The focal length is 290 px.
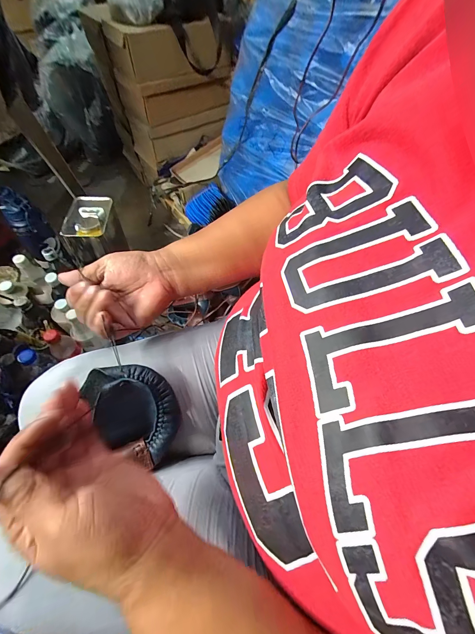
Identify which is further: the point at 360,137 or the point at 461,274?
the point at 360,137

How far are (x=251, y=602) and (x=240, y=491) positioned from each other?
5.8cm

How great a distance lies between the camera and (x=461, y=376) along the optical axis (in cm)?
11.6

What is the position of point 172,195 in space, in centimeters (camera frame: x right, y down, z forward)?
(-21.4, -40.0, 94.2)

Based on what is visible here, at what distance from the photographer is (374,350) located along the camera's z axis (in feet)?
0.456

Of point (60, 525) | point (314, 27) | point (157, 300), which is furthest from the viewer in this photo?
point (314, 27)

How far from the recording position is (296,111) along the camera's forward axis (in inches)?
21.50

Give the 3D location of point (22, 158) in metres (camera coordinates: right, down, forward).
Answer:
(-0.859, -0.633, 1.141)

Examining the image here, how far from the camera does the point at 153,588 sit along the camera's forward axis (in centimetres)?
15.7

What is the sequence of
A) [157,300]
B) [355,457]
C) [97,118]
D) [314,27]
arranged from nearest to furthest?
[355,457], [157,300], [314,27], [97,118]

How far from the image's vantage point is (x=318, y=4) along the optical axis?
43.6 centimetres

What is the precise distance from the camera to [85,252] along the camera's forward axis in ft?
2.694

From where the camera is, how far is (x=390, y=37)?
169mm

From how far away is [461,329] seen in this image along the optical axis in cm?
12.2

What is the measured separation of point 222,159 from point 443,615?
2.762 ft

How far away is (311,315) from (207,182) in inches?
30.75

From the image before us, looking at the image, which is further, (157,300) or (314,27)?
(314,27)

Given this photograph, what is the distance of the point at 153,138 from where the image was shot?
878 millimetres

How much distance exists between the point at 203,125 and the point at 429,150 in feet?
3.296

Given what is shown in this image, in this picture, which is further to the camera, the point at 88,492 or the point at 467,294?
the point at 88,492

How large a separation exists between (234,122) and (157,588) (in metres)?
0.794

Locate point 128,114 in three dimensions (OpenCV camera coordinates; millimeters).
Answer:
(-367, -683, 964)
